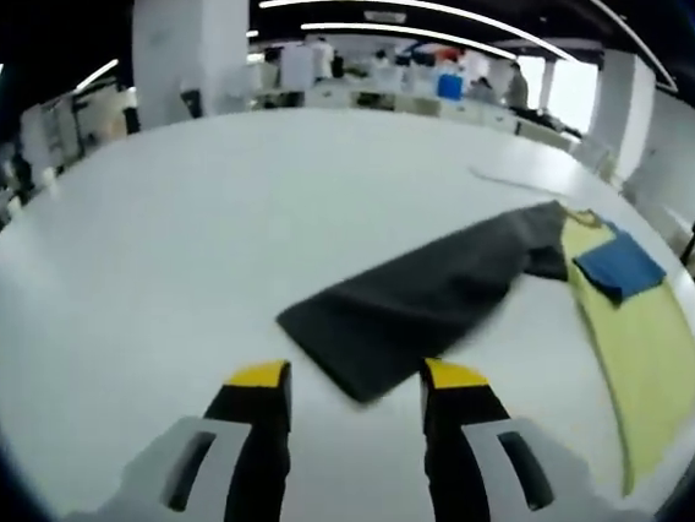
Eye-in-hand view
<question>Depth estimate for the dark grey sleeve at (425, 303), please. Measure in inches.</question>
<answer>The depth is 7.3 in.</answer>
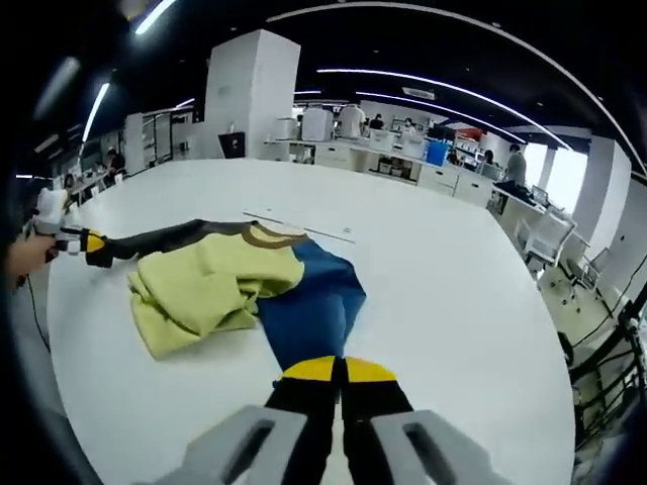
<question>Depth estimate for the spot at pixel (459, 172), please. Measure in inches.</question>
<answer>The depth is 75.1 in.</answer>
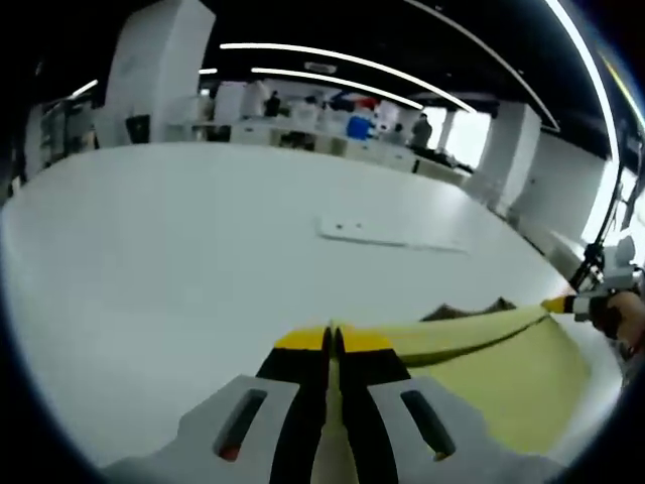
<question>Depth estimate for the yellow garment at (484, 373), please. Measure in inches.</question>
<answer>The depth is 4.6 in.</answer>
